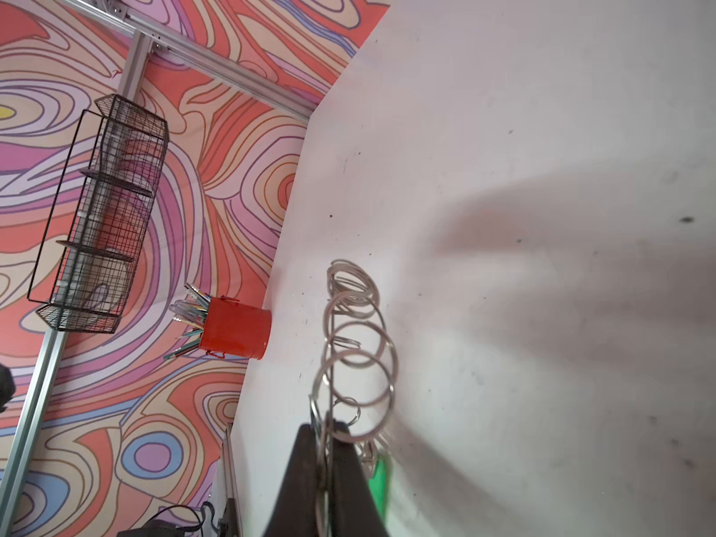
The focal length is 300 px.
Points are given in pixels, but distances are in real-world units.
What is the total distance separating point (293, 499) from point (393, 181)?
252 millimetres

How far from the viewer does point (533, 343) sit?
14.1cm

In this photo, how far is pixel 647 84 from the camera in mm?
130

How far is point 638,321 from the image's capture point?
114 mm

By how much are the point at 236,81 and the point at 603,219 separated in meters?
0.749

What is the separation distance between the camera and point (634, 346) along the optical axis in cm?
11.3

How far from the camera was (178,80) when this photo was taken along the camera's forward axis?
613mm

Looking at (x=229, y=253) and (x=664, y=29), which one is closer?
(x=664, y=29)

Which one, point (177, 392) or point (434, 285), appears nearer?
point (434, 285)

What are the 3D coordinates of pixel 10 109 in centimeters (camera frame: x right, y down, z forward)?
(-65.0, -28.1, 47.7)

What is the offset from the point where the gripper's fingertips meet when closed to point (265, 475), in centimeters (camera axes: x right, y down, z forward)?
(-10.8, 20.3, 28.7)

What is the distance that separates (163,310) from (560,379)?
2.283 feet

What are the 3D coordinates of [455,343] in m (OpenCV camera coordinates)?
(0.052, 0.039, 0.175)

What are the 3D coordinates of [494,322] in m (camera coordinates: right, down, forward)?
(0.066, 0.025, 0.158)

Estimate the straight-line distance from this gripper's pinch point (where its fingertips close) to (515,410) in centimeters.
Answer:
9.3

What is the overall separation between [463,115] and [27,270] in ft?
2.488

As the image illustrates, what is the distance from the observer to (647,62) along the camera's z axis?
13.2 cm

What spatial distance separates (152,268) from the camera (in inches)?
23.50

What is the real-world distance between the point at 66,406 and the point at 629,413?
2.673ft

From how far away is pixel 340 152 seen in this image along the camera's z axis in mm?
435

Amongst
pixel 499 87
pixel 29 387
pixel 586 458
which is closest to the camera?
pixel 586 458

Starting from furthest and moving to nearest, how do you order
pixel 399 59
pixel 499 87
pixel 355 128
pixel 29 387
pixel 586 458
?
pixel 29 387, pixel 355 128, pixel 399 59, pixel 499 87, pixel 586 458

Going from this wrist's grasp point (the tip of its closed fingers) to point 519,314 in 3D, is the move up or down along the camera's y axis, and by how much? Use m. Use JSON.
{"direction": "up", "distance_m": 0.030}

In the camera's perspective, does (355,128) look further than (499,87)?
Yes

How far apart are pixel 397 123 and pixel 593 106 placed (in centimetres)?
18.4

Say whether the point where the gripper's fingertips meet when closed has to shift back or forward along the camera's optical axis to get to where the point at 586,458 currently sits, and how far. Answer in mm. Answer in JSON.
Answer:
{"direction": "forward", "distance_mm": 23}

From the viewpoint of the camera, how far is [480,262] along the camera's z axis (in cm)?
17.5
